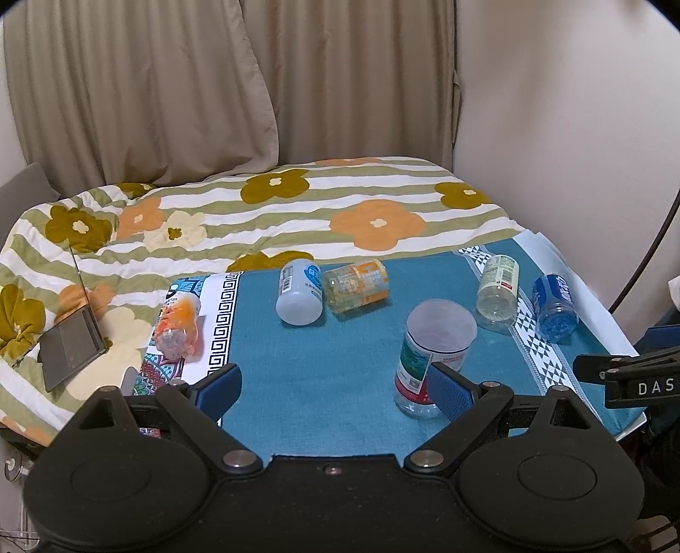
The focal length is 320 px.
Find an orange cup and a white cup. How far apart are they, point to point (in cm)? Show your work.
Orange cup: at (179, 328), depth ≈ 36.3 cm
White cup: at (298, 294), depth ≈ 39.6 cm
Offset in the image plane ≈ 15.5 cm
Depth offset = 39.6 − 36.3 = 3.3 cm
Distance = √(offset in the image plane² + depth offset²) = √(15.5² + 3.3²) = 15.8 cm
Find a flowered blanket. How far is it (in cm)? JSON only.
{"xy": [298, 213], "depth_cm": 101.2}
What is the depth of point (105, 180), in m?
1.229
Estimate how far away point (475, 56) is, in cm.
99.1
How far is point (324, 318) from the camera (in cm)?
43.8
